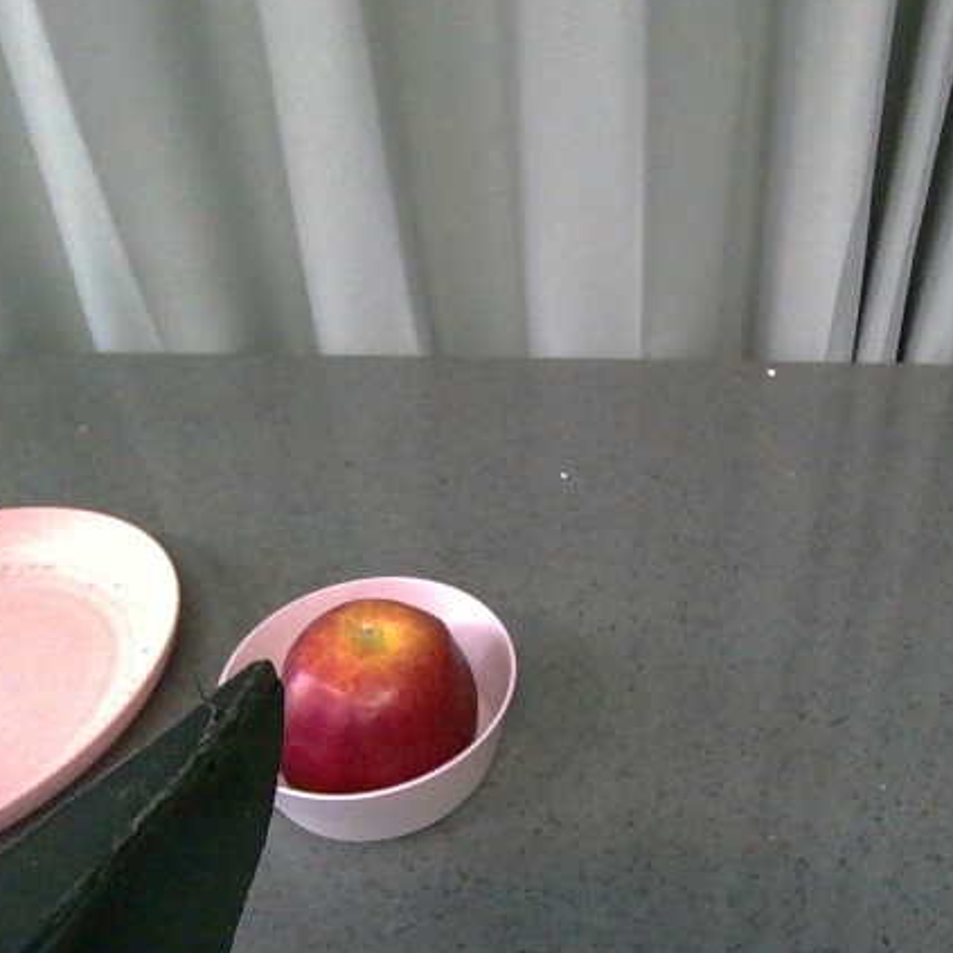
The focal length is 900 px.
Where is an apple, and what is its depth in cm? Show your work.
Position in the image: (381, 699)
Edges: (379, 600), (379, 787)
Apparent span = 787 - 600 = 187 px
True span ≈ 7.1 cm
Depth = focal length * true span / apparent span = 900 * 7.1 / 187 = 34.2 cm
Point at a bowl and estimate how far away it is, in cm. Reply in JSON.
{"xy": [395, 812], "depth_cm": 32.7}
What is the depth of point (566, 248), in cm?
68.2
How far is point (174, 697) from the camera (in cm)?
41.6
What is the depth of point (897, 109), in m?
0.605
